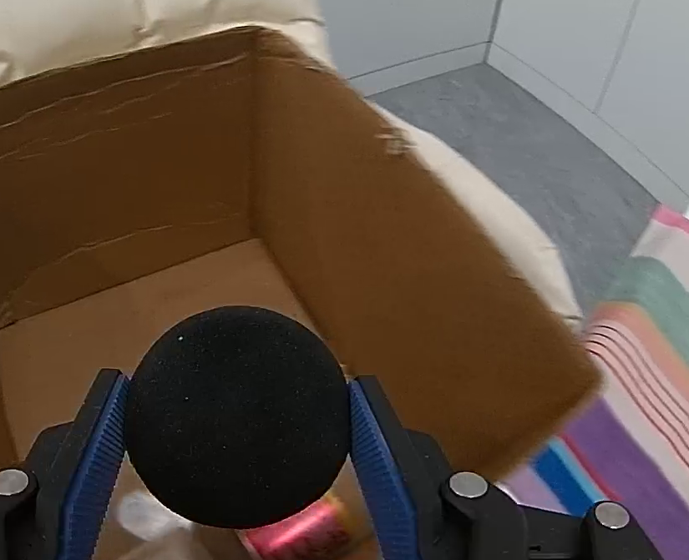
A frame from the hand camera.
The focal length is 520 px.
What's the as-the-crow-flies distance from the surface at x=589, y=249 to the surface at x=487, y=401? 101 centimeters
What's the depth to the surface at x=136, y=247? 41 centimeters
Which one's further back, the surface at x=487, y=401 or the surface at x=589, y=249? the surface at x=589, y=249
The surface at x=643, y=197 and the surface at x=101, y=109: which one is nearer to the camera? the surface at x=101, y=109
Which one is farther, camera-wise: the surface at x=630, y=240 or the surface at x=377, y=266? the surface at x=630, y=240
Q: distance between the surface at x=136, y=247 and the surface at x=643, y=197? 135 centimeters
